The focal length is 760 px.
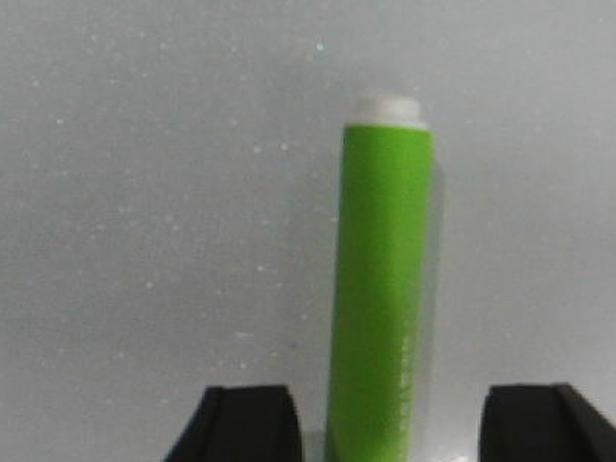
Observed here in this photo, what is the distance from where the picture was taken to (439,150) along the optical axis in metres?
0.139

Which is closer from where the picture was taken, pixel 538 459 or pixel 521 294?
pixel 538 459

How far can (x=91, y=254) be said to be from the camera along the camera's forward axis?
0.145m

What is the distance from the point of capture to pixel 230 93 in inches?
5.56

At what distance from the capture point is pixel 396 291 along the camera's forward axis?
12.6 cm

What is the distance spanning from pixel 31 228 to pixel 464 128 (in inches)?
3.23

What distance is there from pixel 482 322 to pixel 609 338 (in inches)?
0.94

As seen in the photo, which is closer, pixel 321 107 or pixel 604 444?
pixel 604 444

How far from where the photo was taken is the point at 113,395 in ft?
0.481

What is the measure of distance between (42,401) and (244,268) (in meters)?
0.045

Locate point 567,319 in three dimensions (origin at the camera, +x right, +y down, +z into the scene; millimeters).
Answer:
(49, 17, 139)

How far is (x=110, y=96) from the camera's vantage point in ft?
0.469

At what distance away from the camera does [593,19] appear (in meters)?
0.135

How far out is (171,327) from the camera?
0.475 ft

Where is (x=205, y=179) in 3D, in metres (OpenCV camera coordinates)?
(-0.019, -0.010, 0.143)

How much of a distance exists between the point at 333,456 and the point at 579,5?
92 millimetres

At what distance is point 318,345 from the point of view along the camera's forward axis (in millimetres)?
143

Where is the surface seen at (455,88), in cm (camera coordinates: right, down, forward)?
(2.7, -2.6, 13.8)

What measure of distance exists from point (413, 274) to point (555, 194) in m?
0.033

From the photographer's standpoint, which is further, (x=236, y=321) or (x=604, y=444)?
(x=236, y=321)

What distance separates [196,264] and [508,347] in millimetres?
61
